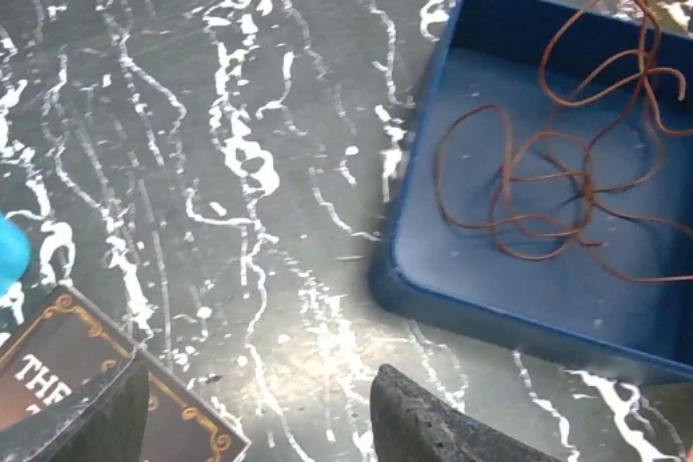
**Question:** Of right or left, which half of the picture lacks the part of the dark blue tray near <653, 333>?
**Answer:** Left

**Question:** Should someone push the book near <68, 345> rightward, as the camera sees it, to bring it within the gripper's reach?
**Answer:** Yes

